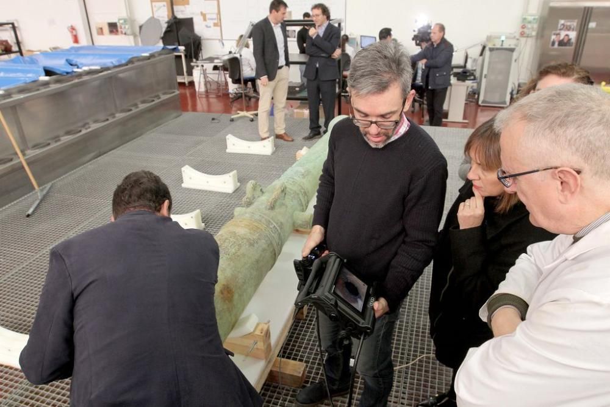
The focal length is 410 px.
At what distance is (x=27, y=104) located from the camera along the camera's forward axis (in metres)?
4.17

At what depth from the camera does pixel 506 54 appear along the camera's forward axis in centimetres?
715

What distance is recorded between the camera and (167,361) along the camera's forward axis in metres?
1.23

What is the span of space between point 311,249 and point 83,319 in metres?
0.85

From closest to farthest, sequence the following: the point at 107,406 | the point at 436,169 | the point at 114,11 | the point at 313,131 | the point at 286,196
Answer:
the point at 107,406
the point at 436,169
the point at 286,196
the point at 313,131
the point at 114,11

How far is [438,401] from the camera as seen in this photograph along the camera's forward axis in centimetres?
189

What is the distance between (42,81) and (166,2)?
612 cm

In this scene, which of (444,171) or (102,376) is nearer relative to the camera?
(102,376)

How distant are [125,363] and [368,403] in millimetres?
1060

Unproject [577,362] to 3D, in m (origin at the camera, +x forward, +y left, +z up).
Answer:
(0.69, -0.46, -0.27)

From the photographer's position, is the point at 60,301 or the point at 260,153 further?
the point at 260,153

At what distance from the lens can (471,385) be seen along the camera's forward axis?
0.85 metres

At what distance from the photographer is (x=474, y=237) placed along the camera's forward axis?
53.3 inches

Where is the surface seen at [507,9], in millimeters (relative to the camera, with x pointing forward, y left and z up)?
(7637, -3809, 3643)

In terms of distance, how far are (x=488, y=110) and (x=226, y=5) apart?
6.07 m

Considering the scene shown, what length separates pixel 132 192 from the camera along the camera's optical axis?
4.81 ft

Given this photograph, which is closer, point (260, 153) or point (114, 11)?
point (260, 153)

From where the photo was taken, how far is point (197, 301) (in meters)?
1.32

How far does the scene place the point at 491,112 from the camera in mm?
7438

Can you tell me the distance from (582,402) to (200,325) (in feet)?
3.35

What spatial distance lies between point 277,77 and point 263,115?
1.81 feet

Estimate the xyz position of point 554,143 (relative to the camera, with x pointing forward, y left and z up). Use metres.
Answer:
(0.78, -0.48, 0.11)

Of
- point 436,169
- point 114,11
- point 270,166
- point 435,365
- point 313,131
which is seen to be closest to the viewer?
point 436,169
